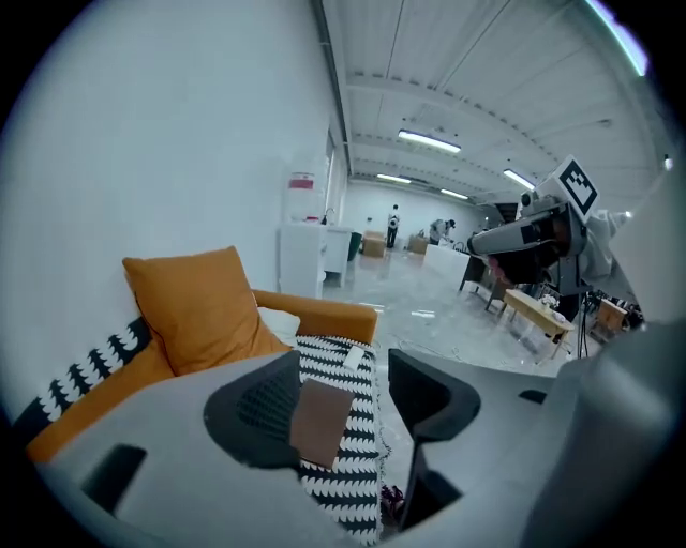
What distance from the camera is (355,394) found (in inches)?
18.45

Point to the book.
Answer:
(323,422)

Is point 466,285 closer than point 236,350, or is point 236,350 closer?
point 236,350

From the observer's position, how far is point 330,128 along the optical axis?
7.146 feet

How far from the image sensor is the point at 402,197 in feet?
14.264

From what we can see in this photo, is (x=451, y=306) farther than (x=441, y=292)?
No

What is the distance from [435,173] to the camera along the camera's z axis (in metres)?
3.973

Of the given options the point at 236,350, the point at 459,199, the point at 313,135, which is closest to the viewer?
the point at 236,350

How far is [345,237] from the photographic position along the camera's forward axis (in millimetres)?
2068

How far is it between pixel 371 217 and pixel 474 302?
3422 mm

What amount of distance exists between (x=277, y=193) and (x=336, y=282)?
63.16 inches

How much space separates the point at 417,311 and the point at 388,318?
1.401ft

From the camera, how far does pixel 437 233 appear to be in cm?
416.4

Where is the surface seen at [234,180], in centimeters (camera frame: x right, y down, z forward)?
(-45.7, -39.0, 56.3)

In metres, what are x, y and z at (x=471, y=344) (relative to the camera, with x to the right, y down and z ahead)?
(1.213, 0.683, 1.207)

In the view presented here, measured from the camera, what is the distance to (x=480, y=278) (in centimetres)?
234.5

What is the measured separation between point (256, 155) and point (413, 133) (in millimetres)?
2793

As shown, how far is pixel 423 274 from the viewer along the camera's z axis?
3.225 m
